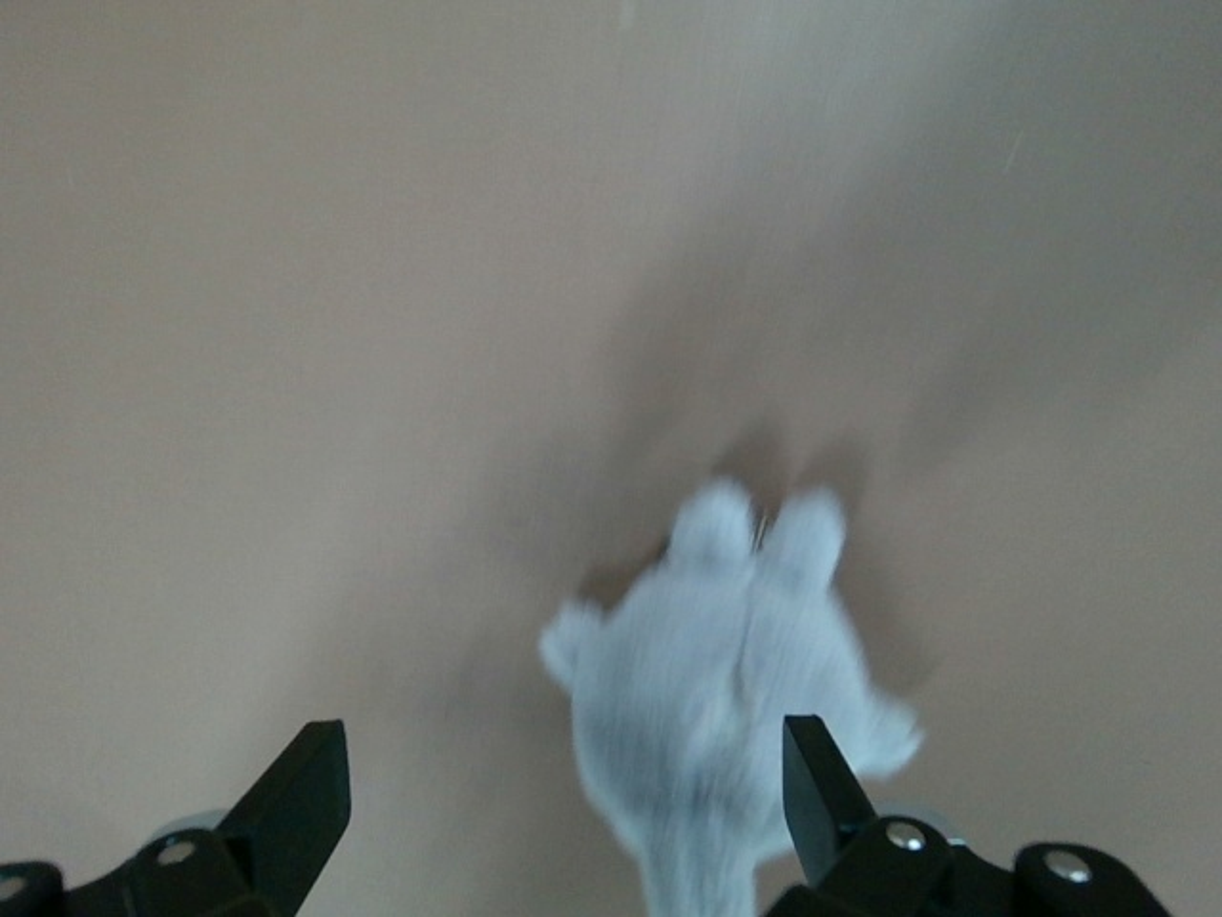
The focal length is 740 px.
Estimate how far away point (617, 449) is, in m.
0.25
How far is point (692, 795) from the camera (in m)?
0.22
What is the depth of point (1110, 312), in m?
0.21
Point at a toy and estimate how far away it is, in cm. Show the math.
Pixel: (716, 688)
Endpoints: (670, 535), (786, 853)
Span in the image = √((786 − 670)² + (853 − 535)²) = 338 px
Physical span ≈ 10.1 cm
Depth = focal length × physical span / span in the image = 740 × 10.1 / 338 = 22.1 cm
